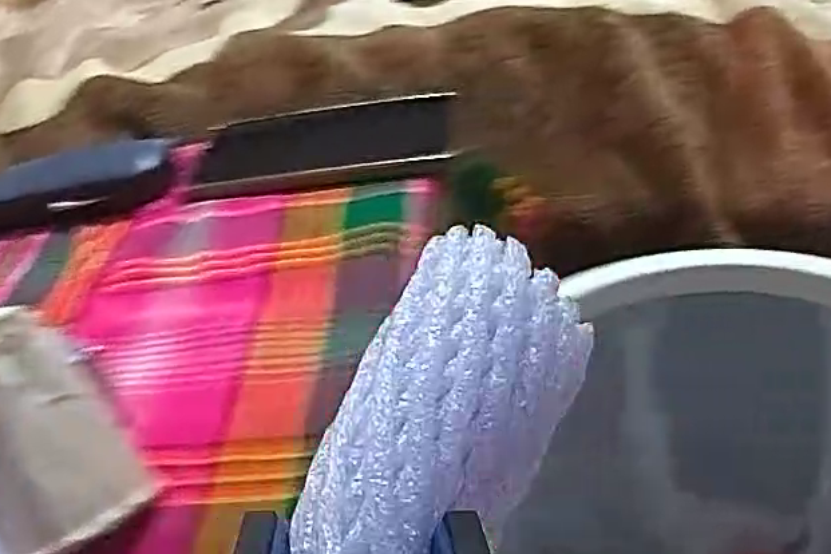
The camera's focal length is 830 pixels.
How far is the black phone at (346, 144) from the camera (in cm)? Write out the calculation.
Actual span: about 15.1 cm
Edge pixels: (198, 165), (449, 131)
Span in the image = sqrt((449 - 198)^2 + (165 - 131)^2) = 253 px
Depth = focal length * actual span / span in the image = 830 * 15.1 / 253 = 49.5 cm
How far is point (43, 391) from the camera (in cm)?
27.1
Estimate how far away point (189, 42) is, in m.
0.883
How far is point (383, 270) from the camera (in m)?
0.374
